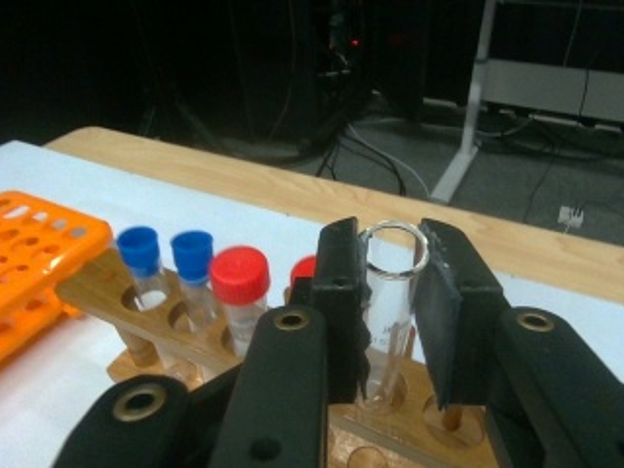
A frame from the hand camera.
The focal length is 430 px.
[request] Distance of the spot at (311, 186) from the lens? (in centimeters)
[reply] 47.1 centimeters
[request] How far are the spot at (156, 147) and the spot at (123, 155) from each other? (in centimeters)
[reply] 4.1 centimeters
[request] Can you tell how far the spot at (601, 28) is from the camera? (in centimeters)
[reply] 145.4 centimeters
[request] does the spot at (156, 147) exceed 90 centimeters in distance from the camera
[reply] no
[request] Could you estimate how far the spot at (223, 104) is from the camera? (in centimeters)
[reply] 157.3 centimeters
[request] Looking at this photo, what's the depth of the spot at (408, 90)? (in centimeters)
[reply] 163.1 centimeters
